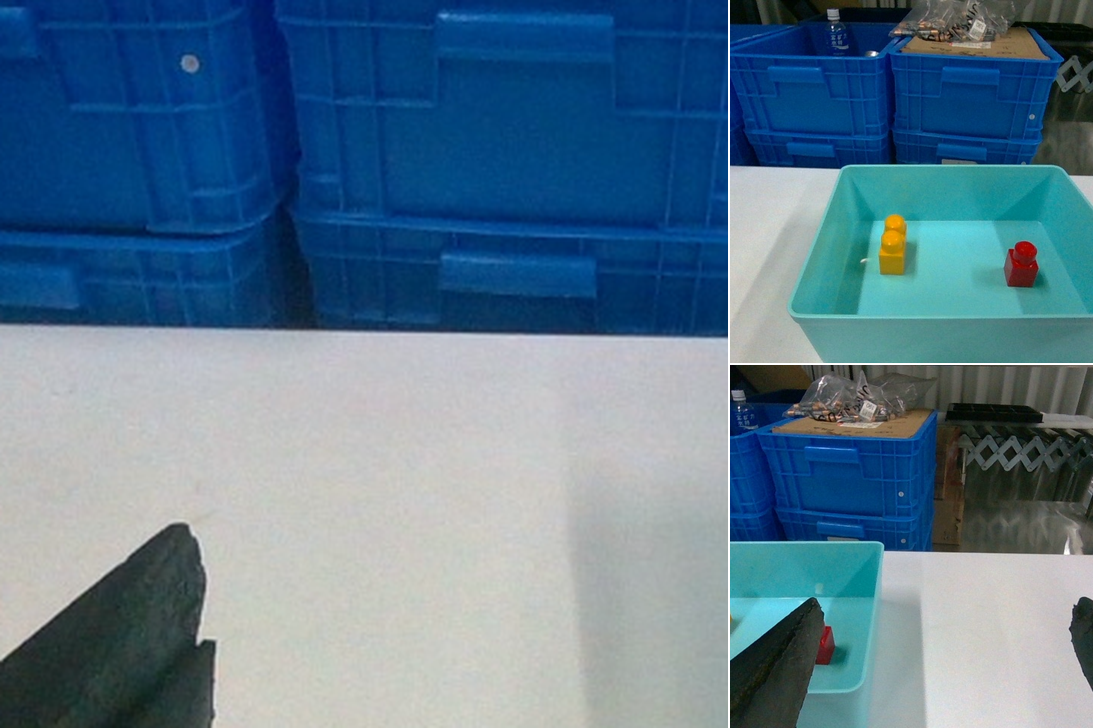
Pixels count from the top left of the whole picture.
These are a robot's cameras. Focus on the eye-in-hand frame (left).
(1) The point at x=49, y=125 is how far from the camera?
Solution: Approximately 60.7 centimeters
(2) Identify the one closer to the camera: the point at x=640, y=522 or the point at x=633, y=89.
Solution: The point at x=640, y=522
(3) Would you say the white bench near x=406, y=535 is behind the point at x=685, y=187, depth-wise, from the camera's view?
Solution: No
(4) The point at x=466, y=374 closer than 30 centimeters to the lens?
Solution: No
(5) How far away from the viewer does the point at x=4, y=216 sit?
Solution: Approximately 65.4 centimeters
